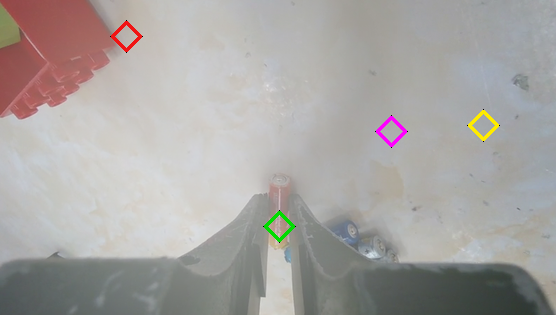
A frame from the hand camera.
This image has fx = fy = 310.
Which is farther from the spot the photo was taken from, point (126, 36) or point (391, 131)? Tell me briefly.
Point (126, 36), I'd say.
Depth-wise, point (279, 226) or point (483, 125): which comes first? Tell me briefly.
Should be point (483, 125).
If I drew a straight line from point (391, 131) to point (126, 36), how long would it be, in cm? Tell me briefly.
About 12.2 cm.
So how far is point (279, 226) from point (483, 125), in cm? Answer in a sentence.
I'd say 9.5 cm.
